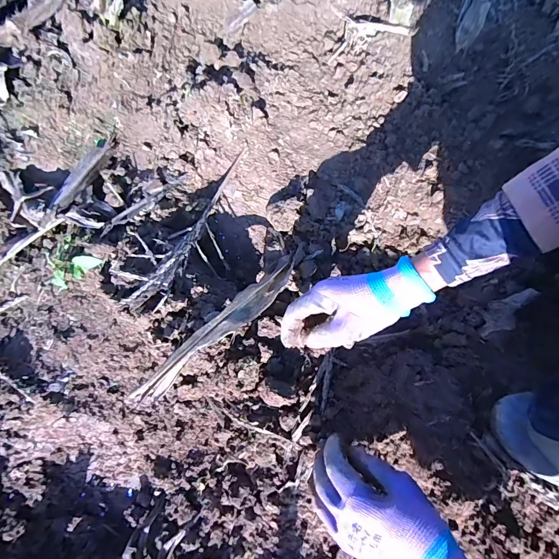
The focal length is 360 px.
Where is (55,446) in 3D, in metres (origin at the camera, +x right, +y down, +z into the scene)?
(-0.290, 0.217, 0.463)

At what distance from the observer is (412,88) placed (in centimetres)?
59.5

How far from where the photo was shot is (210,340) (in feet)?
1.35

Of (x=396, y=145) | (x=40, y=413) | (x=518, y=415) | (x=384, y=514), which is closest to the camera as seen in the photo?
(x=384, y=514)

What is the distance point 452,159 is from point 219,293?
424 millimetres

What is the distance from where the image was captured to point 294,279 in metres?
0.50

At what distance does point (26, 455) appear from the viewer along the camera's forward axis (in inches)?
17.97

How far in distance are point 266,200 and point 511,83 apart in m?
0.47

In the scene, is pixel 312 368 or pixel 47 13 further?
pixel 47 13

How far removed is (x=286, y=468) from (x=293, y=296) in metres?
0.22

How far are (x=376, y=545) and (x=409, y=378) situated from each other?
0.19m

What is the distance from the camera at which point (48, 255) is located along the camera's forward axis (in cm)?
54.4

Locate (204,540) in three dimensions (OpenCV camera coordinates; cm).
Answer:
(-8.8, 30.7, 41.8)

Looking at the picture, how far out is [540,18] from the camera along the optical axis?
0.59 metres

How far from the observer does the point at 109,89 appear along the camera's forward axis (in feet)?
2.12

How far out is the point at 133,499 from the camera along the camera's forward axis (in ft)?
1.50

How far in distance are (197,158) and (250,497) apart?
1.604 feet

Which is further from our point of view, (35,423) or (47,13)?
(47,13)

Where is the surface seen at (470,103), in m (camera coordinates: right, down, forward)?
(0.326, -0.299, 0.615)

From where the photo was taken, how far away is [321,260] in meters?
0.52

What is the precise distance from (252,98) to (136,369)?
1.462 feet

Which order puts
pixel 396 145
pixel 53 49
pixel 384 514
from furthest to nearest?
pixel 53 49, pixel 396 145, pixel 384 514

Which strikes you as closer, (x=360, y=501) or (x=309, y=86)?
(x=360, y=501)
